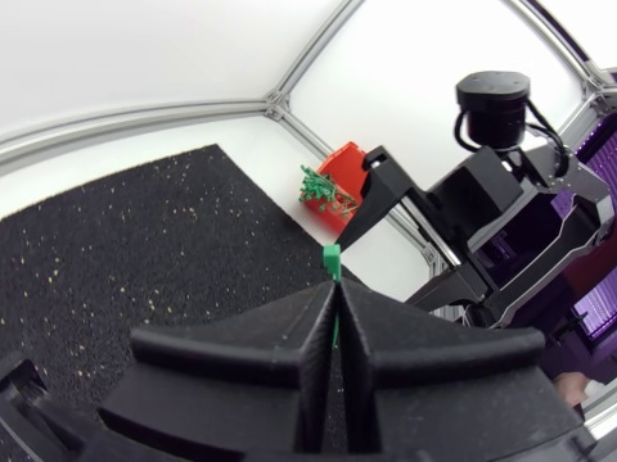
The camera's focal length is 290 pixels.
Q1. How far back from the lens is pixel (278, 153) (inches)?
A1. ~28.4 in

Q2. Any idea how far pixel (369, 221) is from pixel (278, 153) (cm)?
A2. ~55.8 cm

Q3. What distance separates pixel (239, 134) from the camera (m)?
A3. ~0.667 m

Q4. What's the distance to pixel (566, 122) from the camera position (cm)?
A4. ~53.9 cm

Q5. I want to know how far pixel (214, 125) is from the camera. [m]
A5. ~0.621 m

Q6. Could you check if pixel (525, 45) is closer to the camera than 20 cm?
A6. no

